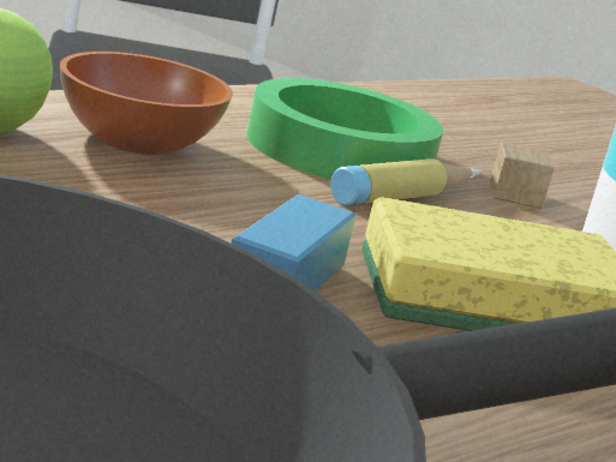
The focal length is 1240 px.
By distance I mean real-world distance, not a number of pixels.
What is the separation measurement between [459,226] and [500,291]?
0.046 m

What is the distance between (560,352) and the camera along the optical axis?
35.0cm

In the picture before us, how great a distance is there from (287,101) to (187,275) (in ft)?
0.972

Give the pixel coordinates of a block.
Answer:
[521,175]

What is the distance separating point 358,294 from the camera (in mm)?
486

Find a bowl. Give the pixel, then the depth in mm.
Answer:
(139,117), 556 mm

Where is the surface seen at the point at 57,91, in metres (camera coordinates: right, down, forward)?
(-0.133, -0.074, 0.650)

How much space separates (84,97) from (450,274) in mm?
197

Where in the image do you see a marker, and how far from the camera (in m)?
[395, 180], 0.586 m

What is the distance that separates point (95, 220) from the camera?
15.59 inches

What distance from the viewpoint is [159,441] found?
1.145 feet

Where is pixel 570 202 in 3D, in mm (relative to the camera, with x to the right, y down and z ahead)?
(138, -15, 659)

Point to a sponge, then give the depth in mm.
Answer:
(488, 268), 470 mm

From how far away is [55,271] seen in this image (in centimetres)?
39.4

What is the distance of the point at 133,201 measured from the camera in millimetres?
527

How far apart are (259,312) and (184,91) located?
27.6 centimetres

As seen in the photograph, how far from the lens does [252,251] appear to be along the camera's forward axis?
446 millimetres

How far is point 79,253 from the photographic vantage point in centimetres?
39.4
